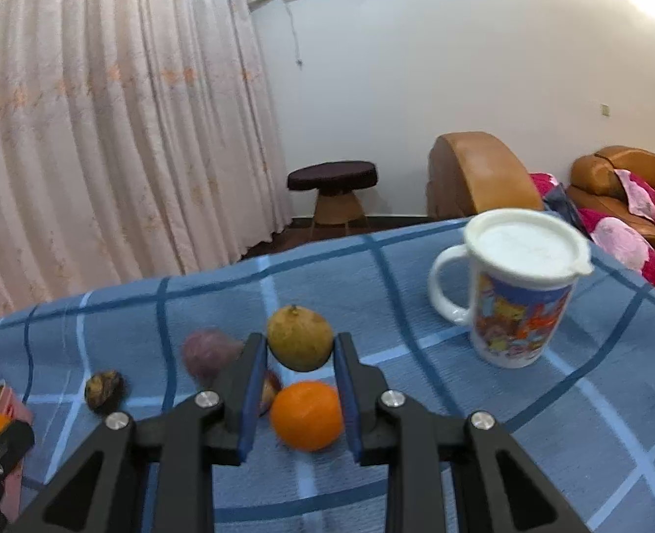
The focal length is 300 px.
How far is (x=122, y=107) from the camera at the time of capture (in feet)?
3.01

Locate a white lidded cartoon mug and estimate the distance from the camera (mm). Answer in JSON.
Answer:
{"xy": [519, 294], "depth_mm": 159}

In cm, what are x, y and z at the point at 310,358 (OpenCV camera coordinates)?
(-0.6, 3.6, 11.5)

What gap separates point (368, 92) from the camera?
2005 millimetres

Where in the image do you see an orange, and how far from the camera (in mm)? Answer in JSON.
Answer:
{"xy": [306, 414], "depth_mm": 159}

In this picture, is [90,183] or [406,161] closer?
[90,183]

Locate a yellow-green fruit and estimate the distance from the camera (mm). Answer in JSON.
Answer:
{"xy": [301, 344], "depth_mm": 113}

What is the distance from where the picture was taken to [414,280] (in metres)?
0.26

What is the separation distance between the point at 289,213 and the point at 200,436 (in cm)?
251.6

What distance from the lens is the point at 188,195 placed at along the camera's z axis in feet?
4.67

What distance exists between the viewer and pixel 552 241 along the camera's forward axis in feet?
0.57

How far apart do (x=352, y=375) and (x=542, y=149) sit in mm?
2653

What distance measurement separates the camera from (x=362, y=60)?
1.88 metres

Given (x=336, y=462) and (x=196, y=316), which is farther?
(x=196, y=316)

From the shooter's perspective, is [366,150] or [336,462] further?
[366,150]

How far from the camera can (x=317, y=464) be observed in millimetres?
155

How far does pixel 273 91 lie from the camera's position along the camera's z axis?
7.003ft

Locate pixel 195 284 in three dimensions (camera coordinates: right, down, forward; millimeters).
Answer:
(-125, 17, 266)

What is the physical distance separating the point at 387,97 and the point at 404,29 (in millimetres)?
588

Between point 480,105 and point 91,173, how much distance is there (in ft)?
8.08
